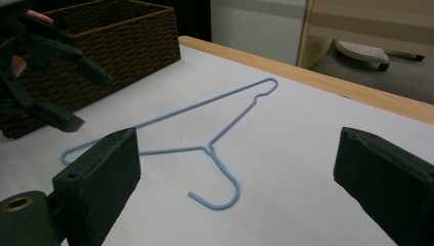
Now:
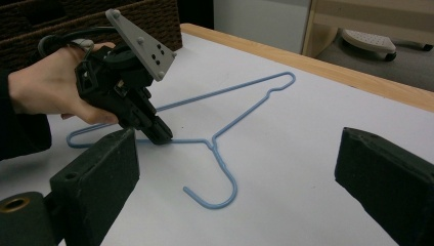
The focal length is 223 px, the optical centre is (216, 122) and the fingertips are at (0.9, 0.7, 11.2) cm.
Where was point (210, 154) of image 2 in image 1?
[209, 159]
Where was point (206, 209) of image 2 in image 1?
[210, 210]
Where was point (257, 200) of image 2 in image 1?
[258, 201]
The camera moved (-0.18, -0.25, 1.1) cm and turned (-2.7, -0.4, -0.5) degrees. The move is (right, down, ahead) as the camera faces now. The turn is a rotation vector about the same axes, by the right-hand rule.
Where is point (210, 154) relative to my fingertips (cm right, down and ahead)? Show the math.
Same point in image 1: (209, 159)
Lens distortion: small
Corrected for the turn = (209, 159) rotated by (2.7, 0.4, 0.5) degrees = (210, 148)
Parallax in y = 148 - 154 = -6 px, too small to triangulate
Depth ≈ 29.4 cm
Right of the camera = (x - centre x) * depth / focal length = (210 - 216) * 29.4 / 223 = -0.8 cm
Down from the camera = (y - centre y) * depth / focal length = (154 - 122) * 29.4 / 223 = 4.2 cm
From the fingertips = (right, down, depth) - fingertips = (-0.8, 4.2, 29.4) - (0.9, 0.7, 11.2) = (-1.7, 3.5, 18.2) cm
Between the fingers? no
